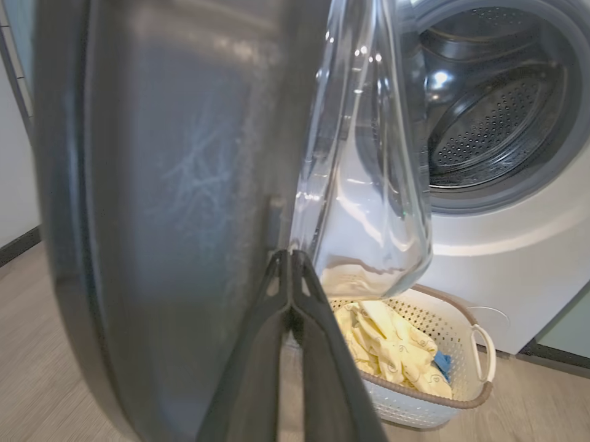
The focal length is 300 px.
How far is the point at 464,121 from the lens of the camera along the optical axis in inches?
17.33

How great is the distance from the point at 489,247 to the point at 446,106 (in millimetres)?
260

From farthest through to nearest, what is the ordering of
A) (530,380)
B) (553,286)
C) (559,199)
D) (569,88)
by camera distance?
(530,380) > (553,286) > (559,199) > (569,88)

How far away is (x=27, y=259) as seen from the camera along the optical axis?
0.77 meters

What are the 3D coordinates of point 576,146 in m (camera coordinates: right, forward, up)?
(0.392, 0.406, 0.104)

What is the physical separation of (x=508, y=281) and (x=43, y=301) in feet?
3.21

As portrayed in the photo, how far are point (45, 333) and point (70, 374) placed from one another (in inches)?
5.01

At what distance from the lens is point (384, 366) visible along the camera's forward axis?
0.51m

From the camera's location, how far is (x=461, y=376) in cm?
52.1

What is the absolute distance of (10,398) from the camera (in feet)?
1.68

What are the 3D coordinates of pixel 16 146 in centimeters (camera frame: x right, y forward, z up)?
(-66.5, 68.4, 17.8)

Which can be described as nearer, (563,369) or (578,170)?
(578,170)

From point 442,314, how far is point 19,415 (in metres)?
0.78

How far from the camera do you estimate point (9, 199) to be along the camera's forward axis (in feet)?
2.32

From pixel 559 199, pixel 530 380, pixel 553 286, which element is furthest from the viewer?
pixel 530 380

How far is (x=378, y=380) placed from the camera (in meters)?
0.43

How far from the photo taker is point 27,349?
58.6 centimetres

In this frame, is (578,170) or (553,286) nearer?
(578,170)

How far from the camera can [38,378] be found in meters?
0.55

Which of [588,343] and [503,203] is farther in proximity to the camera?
[588,343]

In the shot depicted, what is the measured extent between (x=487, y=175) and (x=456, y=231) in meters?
0.12

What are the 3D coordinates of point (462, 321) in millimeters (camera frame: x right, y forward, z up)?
(311, 562, -188)

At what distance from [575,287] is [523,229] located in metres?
0.14
